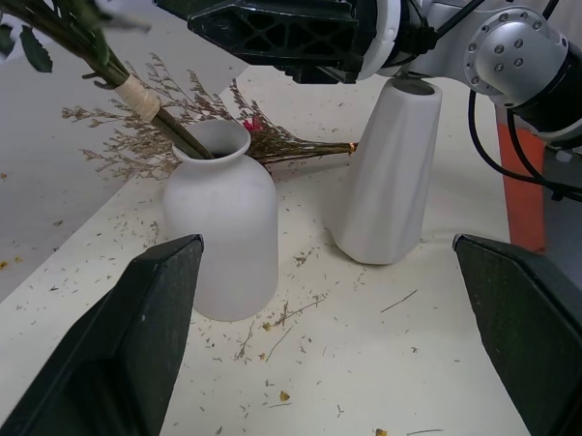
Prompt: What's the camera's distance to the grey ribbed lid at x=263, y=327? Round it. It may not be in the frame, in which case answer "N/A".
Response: N/A

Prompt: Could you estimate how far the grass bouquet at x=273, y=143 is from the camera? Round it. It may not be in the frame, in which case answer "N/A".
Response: 40 cm.

